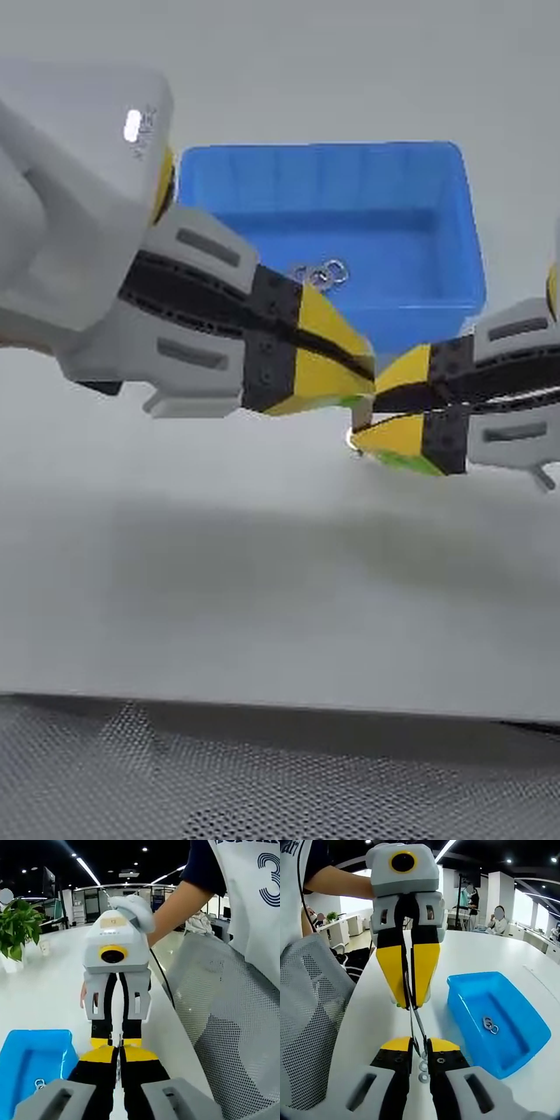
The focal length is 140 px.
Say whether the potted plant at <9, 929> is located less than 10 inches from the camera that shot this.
Nope
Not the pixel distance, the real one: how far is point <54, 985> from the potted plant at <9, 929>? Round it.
12 inches
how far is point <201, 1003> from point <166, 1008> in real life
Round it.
3 inches
